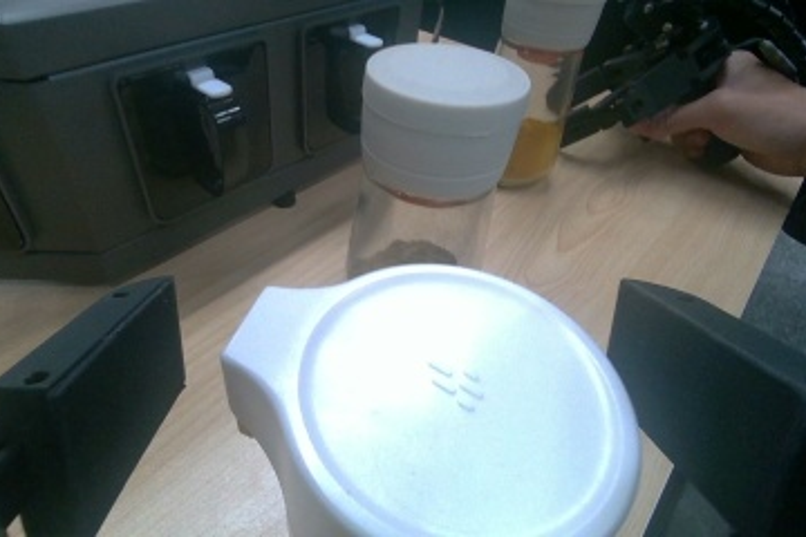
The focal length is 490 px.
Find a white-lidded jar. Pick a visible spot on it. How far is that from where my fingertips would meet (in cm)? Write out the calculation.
Where the fingertips would meet: pixel (392, 301), depth ≈ 11.4 cm
White-lidded jar: pixel (444, 92), depth ≈ 12.4 cm
Forward = object depth − fingertip depth = 12.4 − 11.4 = 1.0 cm
Right of the fingertips ≈ 1.4 cm
Down from the fingertips ≈ -5.3 cm
Distance = √(forward² + right² + down²) = √(1.0² + 1.4² + (-5.3)²) = 5.6 cm
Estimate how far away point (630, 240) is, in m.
0.266
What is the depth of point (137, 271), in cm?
23.0
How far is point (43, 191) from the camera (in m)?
0.179
